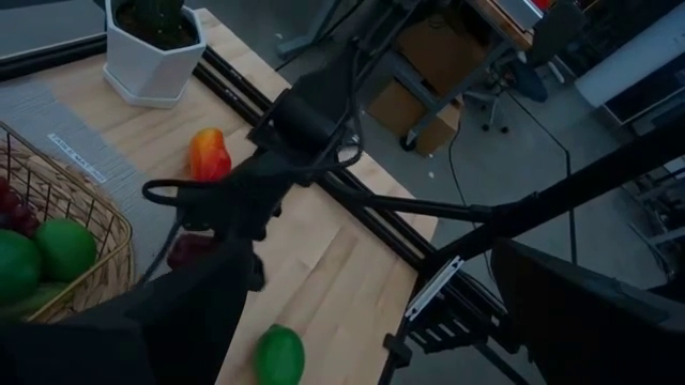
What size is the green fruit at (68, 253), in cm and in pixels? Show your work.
Real size ≈ 6.4 cm
Opposite edges: (57, 219), (76, 277)
Size in the image = sqrt((76 - 57)^2 + (277 - 219)^2) = 61 px
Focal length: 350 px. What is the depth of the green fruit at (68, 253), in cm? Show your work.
Depth = focal length * real size / size in the image = 350 * 6.4 / 61 = 36.7 cm
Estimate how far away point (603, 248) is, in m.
3.621
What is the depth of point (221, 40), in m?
0.777
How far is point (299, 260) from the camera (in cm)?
61.1
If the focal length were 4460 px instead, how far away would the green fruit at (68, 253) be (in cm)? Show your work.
Depth = focal length * real size / size in the image = 4460 * 6.4 / 61 = 467.9 cm
